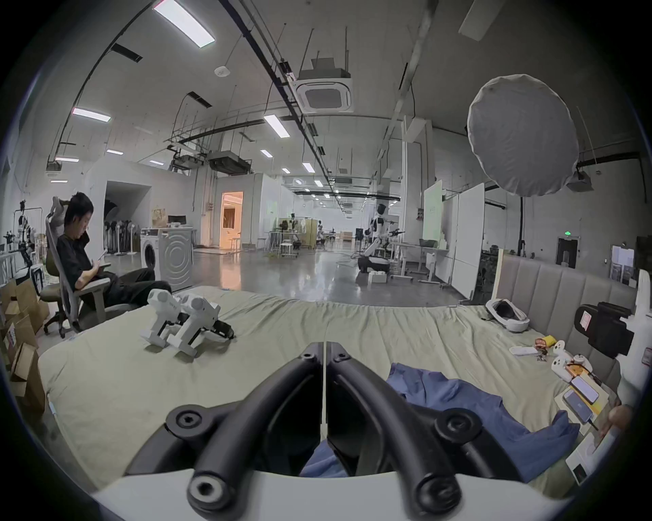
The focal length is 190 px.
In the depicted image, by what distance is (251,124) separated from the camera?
12.855ft

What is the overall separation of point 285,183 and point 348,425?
324.12 inches

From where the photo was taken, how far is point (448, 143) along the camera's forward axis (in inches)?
199.34

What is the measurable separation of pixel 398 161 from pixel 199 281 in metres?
7.002

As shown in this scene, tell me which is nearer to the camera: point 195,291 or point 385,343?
point 385,343

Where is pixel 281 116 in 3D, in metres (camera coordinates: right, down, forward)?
(-1.084, -3.560, 3.773)

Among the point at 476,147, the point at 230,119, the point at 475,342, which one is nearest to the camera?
the point at 475,342

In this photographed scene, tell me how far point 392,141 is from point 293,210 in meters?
4.544

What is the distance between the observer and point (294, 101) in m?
3.146

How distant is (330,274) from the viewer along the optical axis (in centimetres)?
403.2

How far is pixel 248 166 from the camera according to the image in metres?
6.314

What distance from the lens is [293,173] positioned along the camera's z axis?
722.3cm

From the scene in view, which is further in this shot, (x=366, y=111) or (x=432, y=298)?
(x=366, y=111)

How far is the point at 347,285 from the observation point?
327.8cm

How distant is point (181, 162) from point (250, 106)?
3301 mm

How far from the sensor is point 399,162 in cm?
604.4

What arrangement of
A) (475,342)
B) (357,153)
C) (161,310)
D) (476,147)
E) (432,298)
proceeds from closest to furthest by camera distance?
(161,310) < (475,342) < (476,147) < (432,298) < (357,153)

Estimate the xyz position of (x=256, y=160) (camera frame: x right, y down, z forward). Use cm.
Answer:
(-267.3, -390.9, 651.3)

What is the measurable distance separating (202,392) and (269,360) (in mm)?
222

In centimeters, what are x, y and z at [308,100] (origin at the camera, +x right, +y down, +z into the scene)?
(-31.4, -289.0, 267.5)

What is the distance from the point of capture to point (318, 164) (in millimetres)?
6965

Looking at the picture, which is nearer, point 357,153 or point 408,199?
point 408,199

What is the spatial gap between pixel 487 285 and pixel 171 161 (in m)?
9.867
